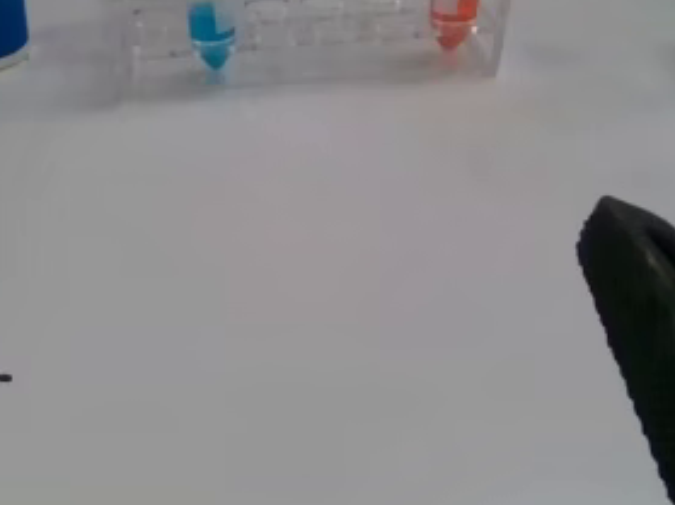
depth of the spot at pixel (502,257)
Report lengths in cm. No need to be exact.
37 cm
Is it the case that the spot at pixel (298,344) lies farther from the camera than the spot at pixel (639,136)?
No
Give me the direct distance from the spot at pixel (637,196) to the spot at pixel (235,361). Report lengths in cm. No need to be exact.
22 cm
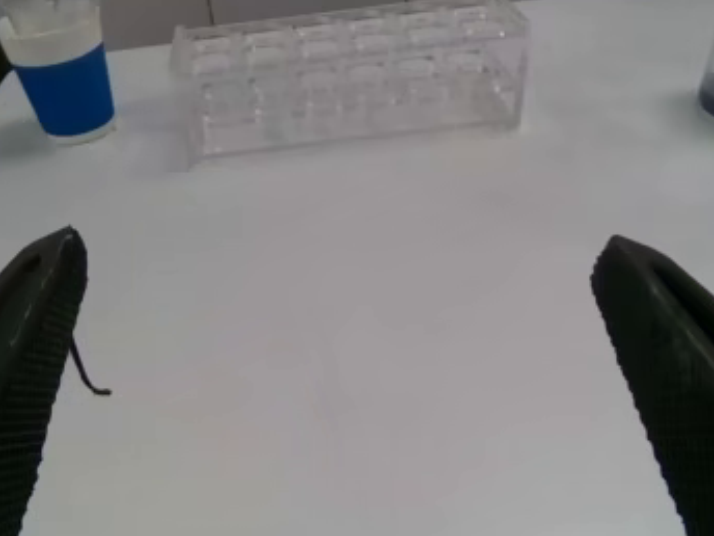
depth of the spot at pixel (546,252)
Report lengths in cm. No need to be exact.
39 cm
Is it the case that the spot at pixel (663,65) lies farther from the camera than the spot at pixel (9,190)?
Yes
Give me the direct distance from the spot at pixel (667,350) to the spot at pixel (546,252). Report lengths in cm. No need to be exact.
29 cm
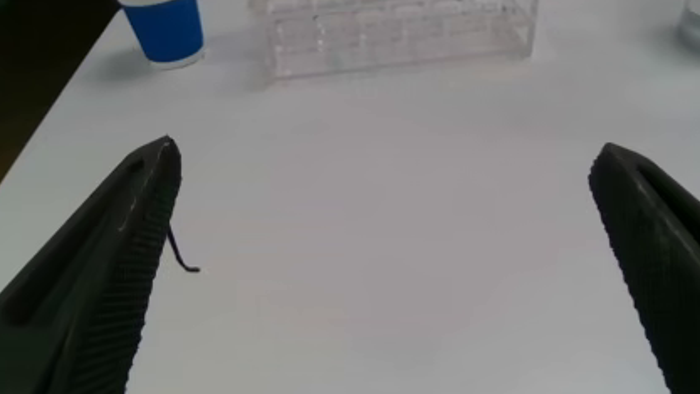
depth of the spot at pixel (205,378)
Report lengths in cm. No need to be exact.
27 cm
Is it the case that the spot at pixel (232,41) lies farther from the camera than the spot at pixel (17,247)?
Yes
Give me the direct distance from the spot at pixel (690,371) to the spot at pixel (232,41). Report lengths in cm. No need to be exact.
53 cm
